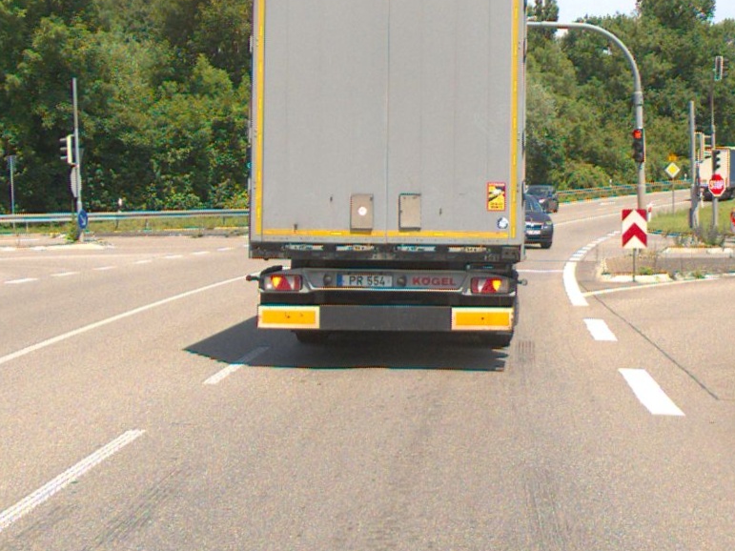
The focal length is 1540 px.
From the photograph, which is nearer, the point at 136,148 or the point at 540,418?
the point at 540,418

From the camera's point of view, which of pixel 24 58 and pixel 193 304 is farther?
pixel 24 58

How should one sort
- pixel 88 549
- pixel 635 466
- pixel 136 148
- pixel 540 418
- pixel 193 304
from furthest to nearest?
pixel 136 148 > pixel 193 304 > pixel 540 418 > pixel 635 466 > pixel 88 549

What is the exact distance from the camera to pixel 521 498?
8261mm

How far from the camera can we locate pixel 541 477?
29.3 feet

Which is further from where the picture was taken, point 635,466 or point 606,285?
point 606,285

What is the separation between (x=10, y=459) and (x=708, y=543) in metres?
4.39

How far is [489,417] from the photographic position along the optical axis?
36.8 ft

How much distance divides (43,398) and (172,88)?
6487 cm

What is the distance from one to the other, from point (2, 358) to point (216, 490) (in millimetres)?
7269

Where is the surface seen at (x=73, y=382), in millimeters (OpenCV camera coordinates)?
(-2491, 866, 13316)

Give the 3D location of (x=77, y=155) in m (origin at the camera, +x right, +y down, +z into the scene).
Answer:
(-10.74, -4.24, 57.68)

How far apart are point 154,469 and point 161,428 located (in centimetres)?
155

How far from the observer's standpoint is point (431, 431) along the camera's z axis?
10664 mm

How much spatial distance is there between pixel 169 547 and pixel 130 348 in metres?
9.43

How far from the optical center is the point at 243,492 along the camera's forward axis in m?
8.41

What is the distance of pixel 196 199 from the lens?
72.4 m

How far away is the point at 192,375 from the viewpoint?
1397cm

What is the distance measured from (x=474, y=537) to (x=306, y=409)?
14.8 feet

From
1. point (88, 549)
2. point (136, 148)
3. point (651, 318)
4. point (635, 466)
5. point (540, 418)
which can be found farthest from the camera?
point (136, 148)

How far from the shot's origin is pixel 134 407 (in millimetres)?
11701

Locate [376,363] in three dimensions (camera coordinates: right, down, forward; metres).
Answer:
(0.09, 0.80, 14.77)

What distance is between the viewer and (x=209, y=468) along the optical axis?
9127 mm
